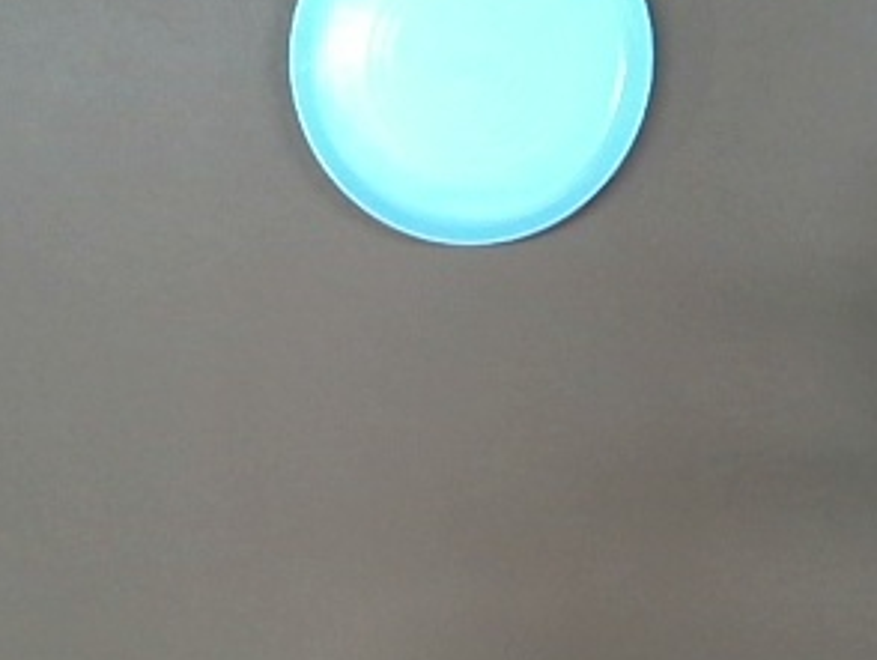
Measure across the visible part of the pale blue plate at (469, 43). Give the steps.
Actual span ≈ 18.5 cm
Edges: (290, 56), (651, 56)
Apparent span = 651 − 290 = 361 px
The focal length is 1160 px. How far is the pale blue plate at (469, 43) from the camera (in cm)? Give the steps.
Depth = focal length × actual span / apparent span = 1160 × 18.5 / 361 = 59.4 cm
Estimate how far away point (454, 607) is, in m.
0.674
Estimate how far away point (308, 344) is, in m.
0.642
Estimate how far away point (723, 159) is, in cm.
61.1
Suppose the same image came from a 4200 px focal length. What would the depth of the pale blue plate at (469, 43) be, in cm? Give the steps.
Depth = focal length × actual span / apparent span = 4200 × 18.5 / 361 = 215.2 cm
